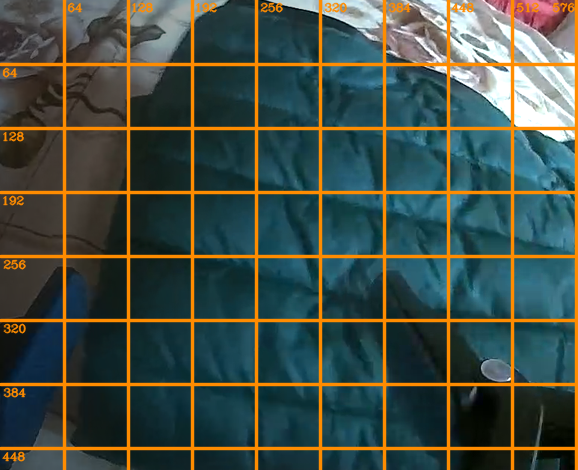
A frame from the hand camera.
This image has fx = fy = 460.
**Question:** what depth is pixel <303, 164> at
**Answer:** 0.196 m, roughly.

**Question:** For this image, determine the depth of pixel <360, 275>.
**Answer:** It's 0.178 m away.

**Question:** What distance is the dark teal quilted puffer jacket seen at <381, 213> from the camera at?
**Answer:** It's 0.190 m away.

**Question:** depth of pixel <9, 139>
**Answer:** About 0.270 m.

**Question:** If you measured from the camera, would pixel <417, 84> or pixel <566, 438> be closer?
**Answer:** Pixel <566, 438> is nearer the lens.

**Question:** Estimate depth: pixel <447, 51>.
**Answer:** Close to 0.532 m.

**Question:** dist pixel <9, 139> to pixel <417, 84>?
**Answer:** Close to 0.271 m.

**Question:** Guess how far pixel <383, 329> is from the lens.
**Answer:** Around 0.106 m.

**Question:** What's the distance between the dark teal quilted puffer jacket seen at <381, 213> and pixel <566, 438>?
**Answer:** Straight line: 0.131 m.

